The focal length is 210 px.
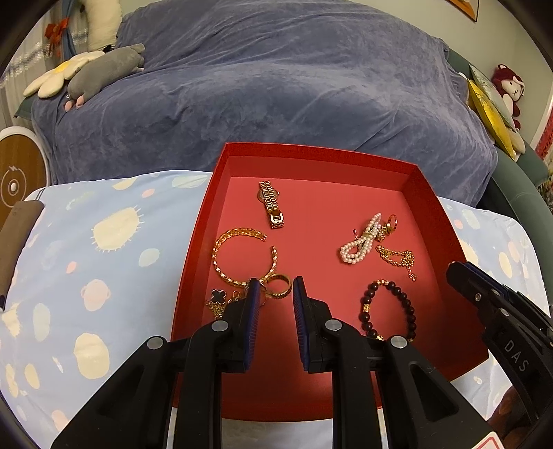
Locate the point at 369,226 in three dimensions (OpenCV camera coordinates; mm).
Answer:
(93, -6, 203)

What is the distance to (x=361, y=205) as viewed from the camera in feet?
0.779

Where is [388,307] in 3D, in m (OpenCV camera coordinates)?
(0.100, 0.069, 0.167)

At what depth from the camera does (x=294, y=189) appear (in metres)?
0.244

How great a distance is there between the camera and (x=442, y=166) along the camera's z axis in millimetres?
628

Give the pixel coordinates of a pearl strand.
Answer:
(361,240)

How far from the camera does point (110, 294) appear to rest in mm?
149

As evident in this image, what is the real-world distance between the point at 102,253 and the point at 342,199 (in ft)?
0.914

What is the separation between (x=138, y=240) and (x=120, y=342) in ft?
0.344

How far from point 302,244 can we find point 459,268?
14.2cm

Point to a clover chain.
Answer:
(218, 299)

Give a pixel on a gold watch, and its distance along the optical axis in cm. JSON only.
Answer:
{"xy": [271, 204], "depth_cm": 22.0}

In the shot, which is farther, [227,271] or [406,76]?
[406,76]

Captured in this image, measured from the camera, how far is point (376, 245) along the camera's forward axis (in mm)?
208

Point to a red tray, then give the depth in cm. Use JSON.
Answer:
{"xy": [194, 263], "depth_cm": 14.3}

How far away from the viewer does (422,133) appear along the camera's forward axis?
570 mm

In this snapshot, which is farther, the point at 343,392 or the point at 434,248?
the point at 434,248

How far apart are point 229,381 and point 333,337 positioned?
0.344ft

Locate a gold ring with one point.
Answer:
(278,290)

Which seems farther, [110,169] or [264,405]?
[110,169]

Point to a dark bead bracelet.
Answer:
(387,311)

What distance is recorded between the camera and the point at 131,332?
135 mm

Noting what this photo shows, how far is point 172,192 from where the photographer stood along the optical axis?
0.228m
